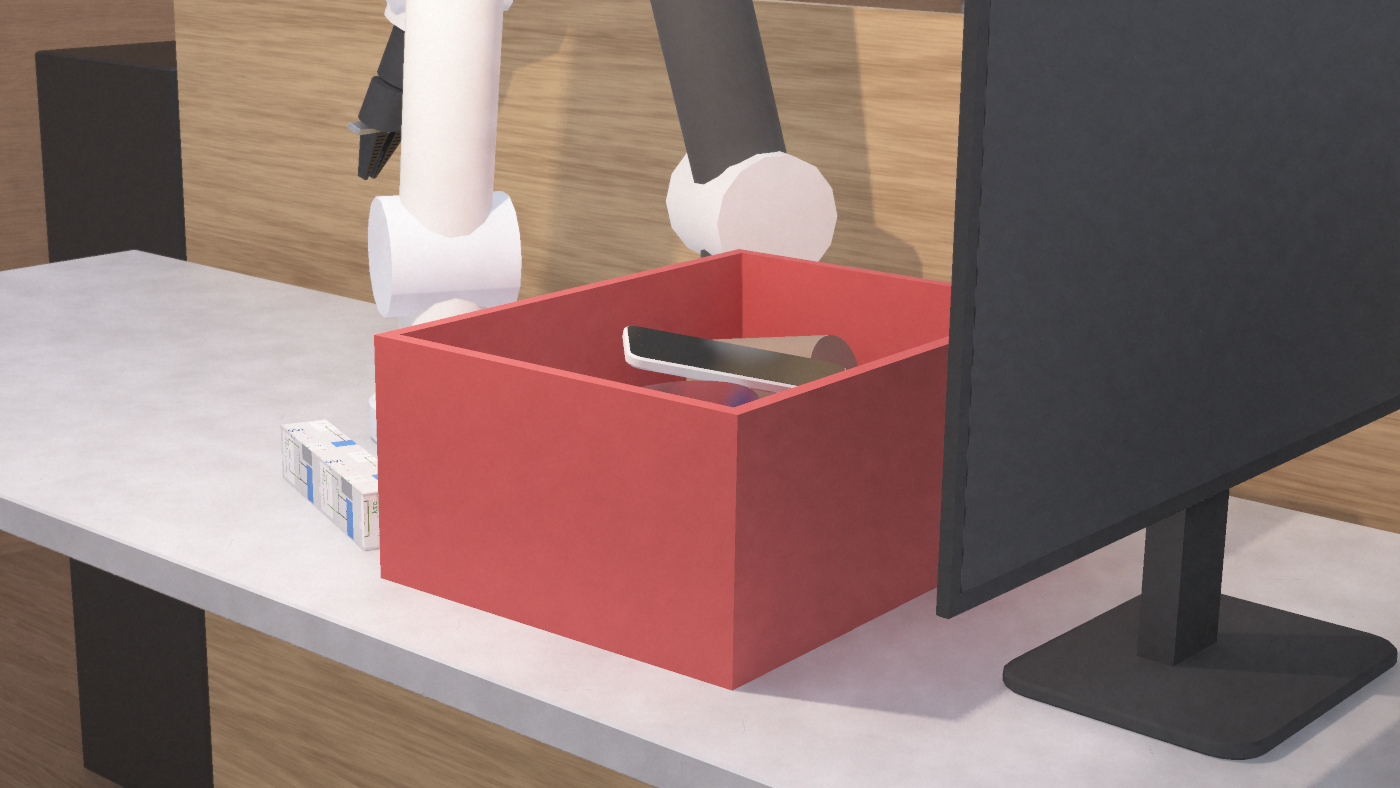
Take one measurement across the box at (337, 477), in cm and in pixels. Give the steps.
Physical span: about 5.6 cm
Endpoints: (314, 504), (363, 449)
Apparent span = sqrt((363 - 314)^2 + (504 - 449)^2) = 74 px
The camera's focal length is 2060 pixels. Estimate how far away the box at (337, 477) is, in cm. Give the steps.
Distance = focal length * physical span / apparent span = 2060 * 5.6 / 74 = 155.9 cm
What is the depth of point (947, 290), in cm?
153.2
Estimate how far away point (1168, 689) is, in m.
1.21
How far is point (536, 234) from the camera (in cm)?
216.3
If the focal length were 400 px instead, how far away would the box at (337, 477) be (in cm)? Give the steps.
Distance = focal length * physical span / apparent span = 400 * 5.6 / 74 = 30.3 cm
